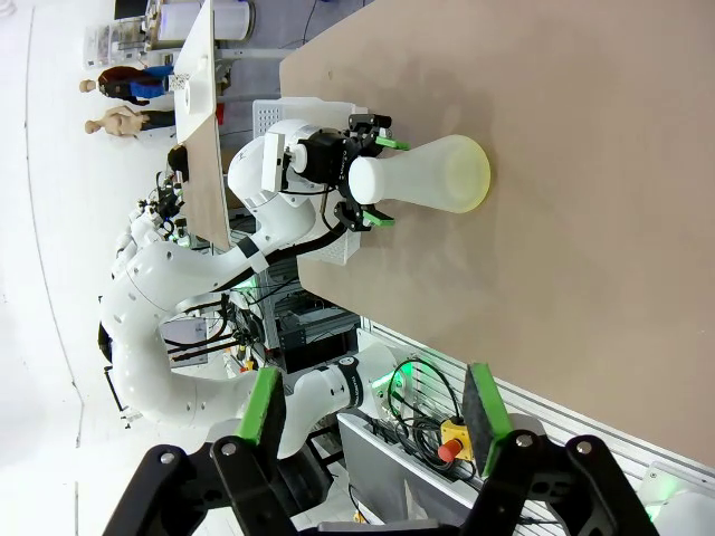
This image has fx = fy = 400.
nearest pick (the surface at 524,104, the surface at 647,283) = the surface at 647,283
3D distance between the flask @ 423,179 and the surface at 396,175 = 1.3 inches
distant one of the surface at 135,96, the flask @ 423,179 = the surface at 135,96
